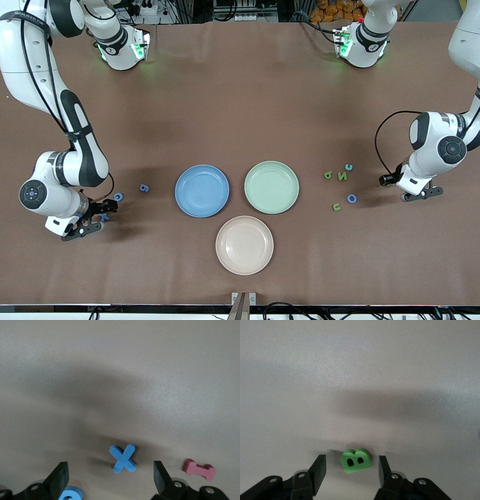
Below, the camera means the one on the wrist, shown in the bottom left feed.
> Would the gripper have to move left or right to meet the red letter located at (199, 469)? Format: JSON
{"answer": "right"}
